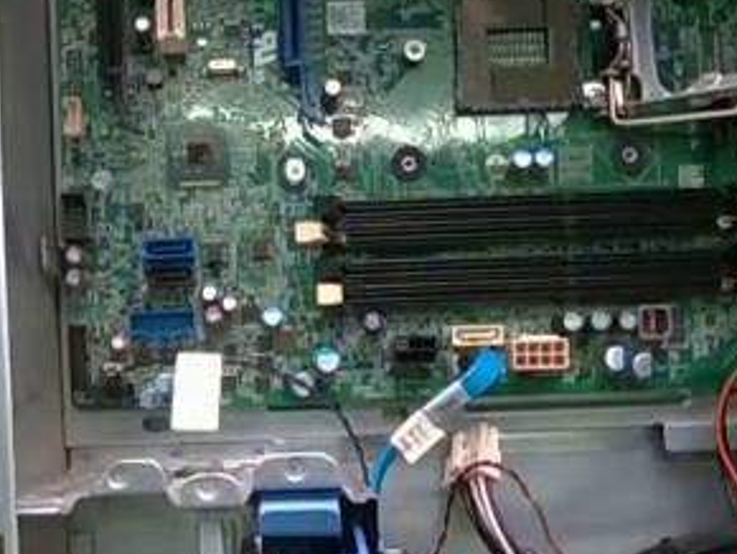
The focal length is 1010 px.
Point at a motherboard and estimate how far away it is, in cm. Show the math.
Position in the image: (362, 156)
Edge pixels: (59, 105), (720, 91)
Span in pixels = √((720 - 59)² + (105 - 91)²) = 661 px
True span ≈ 22.0 cm
Distance from the camera = focal length × true span / span in pixels = 1010 × 22.0 / 661 = 33.6 cm
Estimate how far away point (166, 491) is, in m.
0.208
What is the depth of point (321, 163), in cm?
34.5
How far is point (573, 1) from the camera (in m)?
0.340
